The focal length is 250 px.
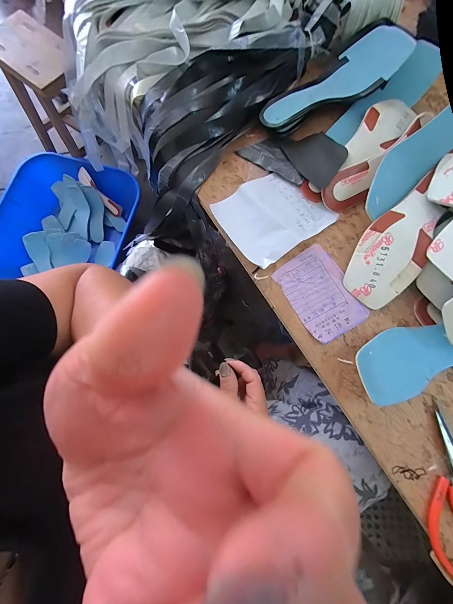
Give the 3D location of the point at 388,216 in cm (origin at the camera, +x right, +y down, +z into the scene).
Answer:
(22.7, -12.0, 35.5)

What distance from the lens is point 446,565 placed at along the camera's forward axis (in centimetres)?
28.9

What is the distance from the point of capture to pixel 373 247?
14.06 inches

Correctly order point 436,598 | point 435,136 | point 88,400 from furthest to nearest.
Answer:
point 436,598
point 435,136
point 88,400

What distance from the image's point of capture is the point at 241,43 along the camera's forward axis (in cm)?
39.9

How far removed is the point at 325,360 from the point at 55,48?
1.174 metres

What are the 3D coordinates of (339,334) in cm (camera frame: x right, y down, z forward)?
(16.0, 4.6, 35.9)

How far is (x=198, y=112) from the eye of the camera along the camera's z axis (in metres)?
0.404

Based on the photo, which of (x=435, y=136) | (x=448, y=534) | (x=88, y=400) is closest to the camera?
(x=88, y=400)

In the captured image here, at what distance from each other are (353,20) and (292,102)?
0.185 metres

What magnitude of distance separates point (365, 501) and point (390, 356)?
261 mm

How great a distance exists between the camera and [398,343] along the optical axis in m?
0.346

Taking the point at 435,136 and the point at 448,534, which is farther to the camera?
the point at 435,136

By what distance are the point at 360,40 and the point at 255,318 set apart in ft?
2.659

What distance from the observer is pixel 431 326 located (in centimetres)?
35.1

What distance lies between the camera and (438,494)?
0.305m

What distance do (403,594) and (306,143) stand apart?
1.378 meters

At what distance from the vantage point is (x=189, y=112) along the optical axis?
40.1 cm

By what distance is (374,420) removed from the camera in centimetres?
33.4

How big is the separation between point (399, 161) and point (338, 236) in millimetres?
131

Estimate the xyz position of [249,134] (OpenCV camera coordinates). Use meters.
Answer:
(0.038, -0.283, 0.429)

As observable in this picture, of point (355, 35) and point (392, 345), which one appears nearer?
point (392, 345)
